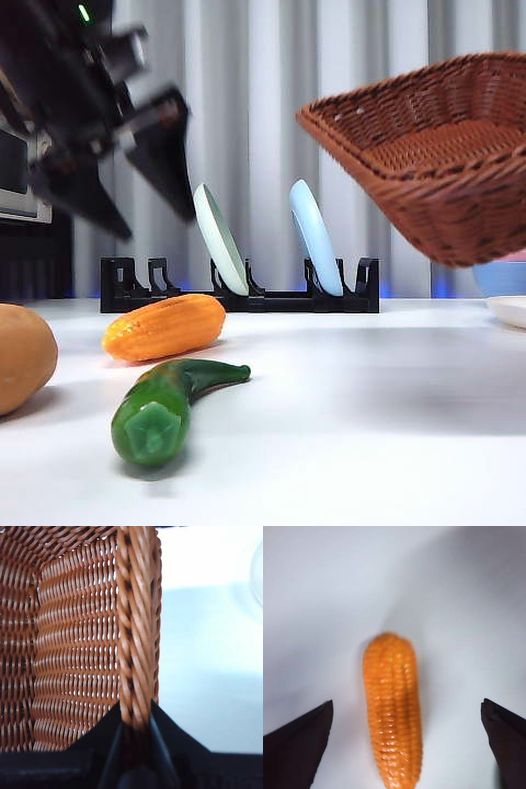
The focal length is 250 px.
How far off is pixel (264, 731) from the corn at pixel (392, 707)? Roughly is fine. 0.12 m
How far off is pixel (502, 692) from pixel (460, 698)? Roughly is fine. 0.05 m
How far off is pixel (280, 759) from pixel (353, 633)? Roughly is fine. 0.21 m
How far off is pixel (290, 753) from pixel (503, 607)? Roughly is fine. 0.28 m
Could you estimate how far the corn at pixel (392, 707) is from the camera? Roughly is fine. 0.20 m
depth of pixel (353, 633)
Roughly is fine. 0.26 m
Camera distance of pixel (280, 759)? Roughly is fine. 0.07 m
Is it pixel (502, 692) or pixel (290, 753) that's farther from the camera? Pixel (502, 692)
